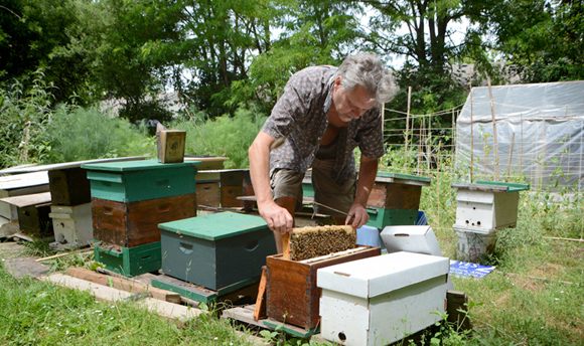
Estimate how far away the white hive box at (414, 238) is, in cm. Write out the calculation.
Edges: (380, 237), (438, 241)
Physical span ≈ 32.3 cm
Apparent span = √((438 − 380)² + (241 − 237)²) = 58 px
Focal length ≈ 440 px
Distance = focal length × physical span ÷ apparent span = 440 × 32.3 ÷ 58 = 245.0 cm
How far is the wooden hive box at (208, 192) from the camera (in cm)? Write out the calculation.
Edges: (211, 181), (211, 206)
Physical span ≈ 30.0 cm
Apparent span = 206 − 181 = 25 px
Distance = focal length × physical span ÷ apparent span = 440 × 30.0 ÷ 25 = 528.0 cm
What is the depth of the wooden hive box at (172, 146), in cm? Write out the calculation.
Edges: (172, 129), (172, 163)
Physical span ≈ 26.3 cm
Apparent span = 163 − 129 = 34 px
Distance = focal length × physical span ÷ apparent span = 440 × 26.3 ÷ 34 = 340.4 cm
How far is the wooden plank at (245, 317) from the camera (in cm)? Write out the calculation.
Edges: (222, 311), (263, 319)
Physical span ≈ 23.3 cm
Apparent span = √((263 − 222)² + (319 − 311)²) = 42 px
Distance = focal length × physical span ÷ apparent span = 440 × 23.3 ÷ 42 = 244.1 cm
